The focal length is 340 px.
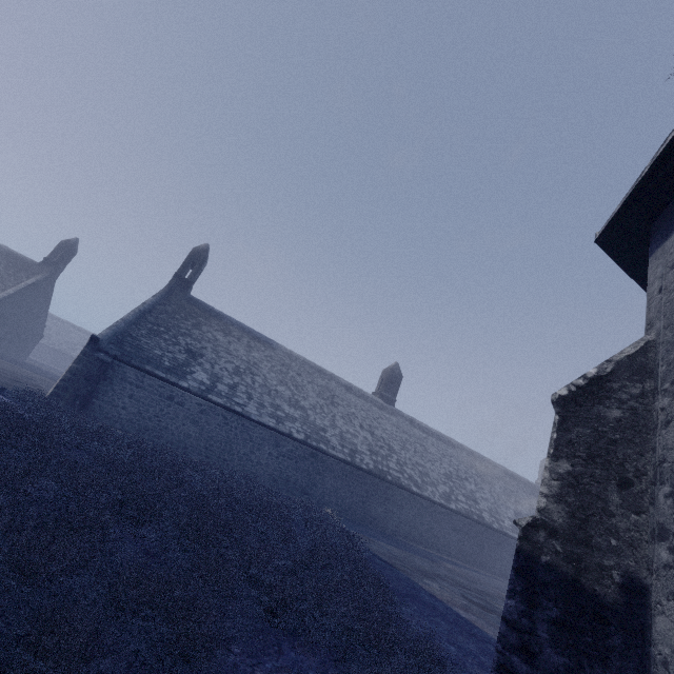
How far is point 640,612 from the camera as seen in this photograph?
11.4 ft

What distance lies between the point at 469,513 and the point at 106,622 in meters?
26.0

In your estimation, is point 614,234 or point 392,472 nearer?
point 614,234

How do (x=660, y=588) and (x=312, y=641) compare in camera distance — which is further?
(x=312, y=641)

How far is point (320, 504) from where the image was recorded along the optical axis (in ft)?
62.9

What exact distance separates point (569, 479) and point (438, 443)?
1088 inches

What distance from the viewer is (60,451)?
6.47 m

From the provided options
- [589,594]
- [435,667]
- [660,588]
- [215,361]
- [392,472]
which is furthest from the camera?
[392,472]

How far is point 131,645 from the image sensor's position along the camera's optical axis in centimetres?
237

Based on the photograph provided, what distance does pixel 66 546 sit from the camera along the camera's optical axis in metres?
2.93

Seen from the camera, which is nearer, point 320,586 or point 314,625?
point 314,625

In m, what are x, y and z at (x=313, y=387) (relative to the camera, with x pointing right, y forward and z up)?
(-1.73, 24.59, -3.65)

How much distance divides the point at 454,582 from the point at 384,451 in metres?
10.7

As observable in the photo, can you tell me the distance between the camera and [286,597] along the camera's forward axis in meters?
4.27

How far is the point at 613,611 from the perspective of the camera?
3590mm

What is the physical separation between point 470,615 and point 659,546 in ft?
24.3

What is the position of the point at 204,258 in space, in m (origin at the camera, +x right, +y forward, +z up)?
(-9.54, 24.33, 5.66)

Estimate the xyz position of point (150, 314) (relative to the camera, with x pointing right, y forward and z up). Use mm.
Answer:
(-10972, 19781, 1329)

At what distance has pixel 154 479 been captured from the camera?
6.93 meters

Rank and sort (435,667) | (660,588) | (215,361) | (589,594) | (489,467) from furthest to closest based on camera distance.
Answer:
1. (489,467)
2. (215,361)
3. (435,667)
4. (589,594)
5. (660,588)

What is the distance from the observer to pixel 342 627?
4172 mm

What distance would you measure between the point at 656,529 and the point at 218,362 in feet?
64.1

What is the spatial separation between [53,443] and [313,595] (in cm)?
567
